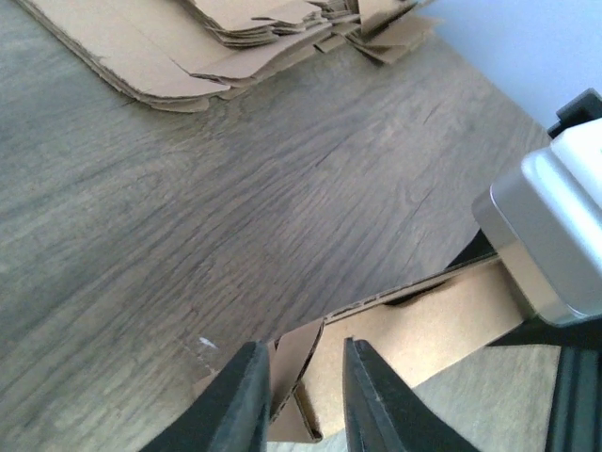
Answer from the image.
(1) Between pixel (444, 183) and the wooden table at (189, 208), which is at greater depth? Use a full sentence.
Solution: Between the wooden table at (189, 208) and pixel (444, 183), the one that lies farther from the camera is pixel (444, 183).
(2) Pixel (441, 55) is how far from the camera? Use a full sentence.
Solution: As far as I can tell, pixel (441, 55) is 57.9 cm from the camera.
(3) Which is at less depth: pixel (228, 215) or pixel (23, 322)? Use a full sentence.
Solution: Of pixel (228, 215) and pixel (23, 322), the lower depth value goes to pixel (23, 322).
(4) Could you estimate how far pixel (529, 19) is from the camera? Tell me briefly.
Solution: From the lens, pixel (529, 19) is about 57.7 cm away.
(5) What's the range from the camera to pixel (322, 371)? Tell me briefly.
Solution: The camera is separated from pixel (322, 371) by 10.7 cm.
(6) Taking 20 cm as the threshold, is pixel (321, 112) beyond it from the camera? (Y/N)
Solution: Y
